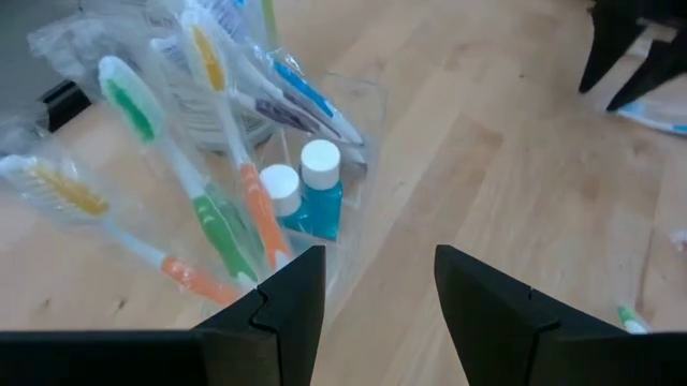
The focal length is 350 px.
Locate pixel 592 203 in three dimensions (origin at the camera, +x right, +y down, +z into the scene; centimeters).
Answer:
(21.3, 0.6, 29.9)

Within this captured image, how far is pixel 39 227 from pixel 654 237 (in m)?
0.495

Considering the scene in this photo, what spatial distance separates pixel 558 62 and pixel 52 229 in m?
0.510

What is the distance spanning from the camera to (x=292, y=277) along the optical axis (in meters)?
0.082

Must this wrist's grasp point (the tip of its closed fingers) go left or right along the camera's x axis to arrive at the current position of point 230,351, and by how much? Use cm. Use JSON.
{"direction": "left", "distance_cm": 2.4}

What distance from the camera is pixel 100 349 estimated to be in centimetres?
3.5

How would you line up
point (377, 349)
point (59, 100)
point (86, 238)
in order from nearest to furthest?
point (377, 349), point (86, 238), point (59, 100)

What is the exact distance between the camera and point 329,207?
213mm

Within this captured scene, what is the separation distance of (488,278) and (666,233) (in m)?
0.315

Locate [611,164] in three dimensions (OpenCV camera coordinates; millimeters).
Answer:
(246, -30, 319)

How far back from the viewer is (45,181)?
0.353ft

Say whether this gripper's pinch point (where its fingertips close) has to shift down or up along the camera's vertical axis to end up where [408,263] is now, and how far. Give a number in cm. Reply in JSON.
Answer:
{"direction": "down", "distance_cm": 3.2}

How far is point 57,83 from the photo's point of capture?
0.321 metres

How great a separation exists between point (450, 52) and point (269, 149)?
0.230 metres

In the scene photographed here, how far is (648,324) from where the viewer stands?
0.827ft

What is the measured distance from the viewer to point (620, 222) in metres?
0.291

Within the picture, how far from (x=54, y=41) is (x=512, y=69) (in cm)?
38.8

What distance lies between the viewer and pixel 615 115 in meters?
0.349

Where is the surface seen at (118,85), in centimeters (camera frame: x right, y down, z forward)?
(-7.7, -3.7, 11.6)

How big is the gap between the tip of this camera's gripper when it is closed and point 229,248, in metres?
0.097

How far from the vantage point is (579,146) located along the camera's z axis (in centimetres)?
32.8

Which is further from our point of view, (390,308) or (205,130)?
(205,130)

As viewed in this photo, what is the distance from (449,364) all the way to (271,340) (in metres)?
0.216

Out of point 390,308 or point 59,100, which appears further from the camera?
point 59,100

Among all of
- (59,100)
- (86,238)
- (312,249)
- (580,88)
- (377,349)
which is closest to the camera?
(312,249)

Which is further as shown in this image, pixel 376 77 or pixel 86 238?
pixel 376 77

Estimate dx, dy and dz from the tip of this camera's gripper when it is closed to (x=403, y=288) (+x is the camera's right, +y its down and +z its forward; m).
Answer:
(0.032, 0.050, 0.147)
